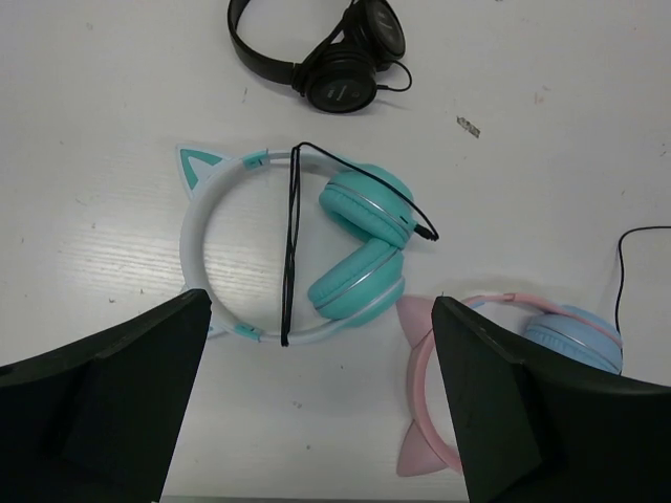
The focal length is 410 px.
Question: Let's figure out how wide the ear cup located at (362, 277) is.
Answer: roughly 4.0 centimetres

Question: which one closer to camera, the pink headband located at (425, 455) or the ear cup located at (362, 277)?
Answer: the ear cup

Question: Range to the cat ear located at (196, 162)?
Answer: roughly 35.7 centimetres

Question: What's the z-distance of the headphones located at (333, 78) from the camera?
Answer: roughly 36.6 centimetres

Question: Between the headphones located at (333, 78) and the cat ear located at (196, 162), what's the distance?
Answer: roughly 14.3 centimetres

